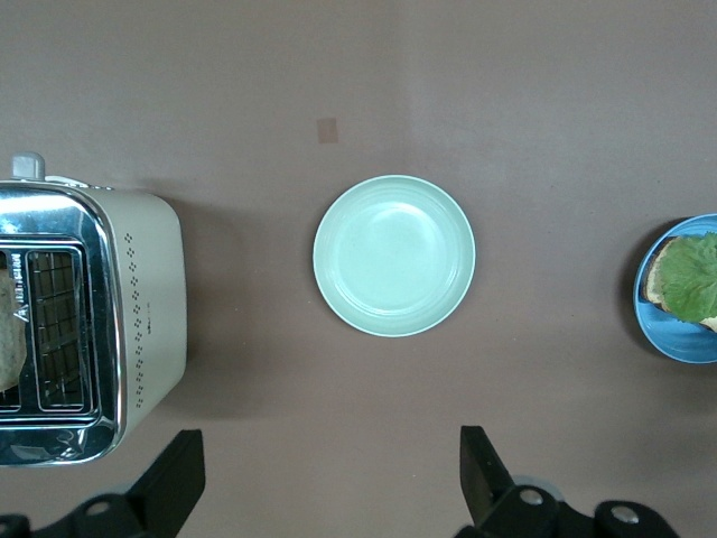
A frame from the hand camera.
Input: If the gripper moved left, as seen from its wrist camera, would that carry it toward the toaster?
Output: yes
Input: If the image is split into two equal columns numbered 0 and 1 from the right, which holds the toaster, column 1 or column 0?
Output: column 1
